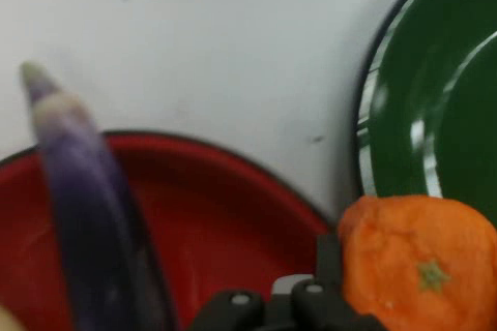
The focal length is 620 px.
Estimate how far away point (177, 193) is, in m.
0.290
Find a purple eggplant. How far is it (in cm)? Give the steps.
Position in the image: (125, 323)
Edge pixels: (56, 235), (142, 218)
Size in the image = sqrt((142 - 56)^2 + (235 - 218)^2) = 88 px
True size ≈ 3.4 cm
Distance = focal length * true size / size in the image = 620 * 3.4 / 88 = 24.0 cm
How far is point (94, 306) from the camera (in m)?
0.238
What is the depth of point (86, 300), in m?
0.239
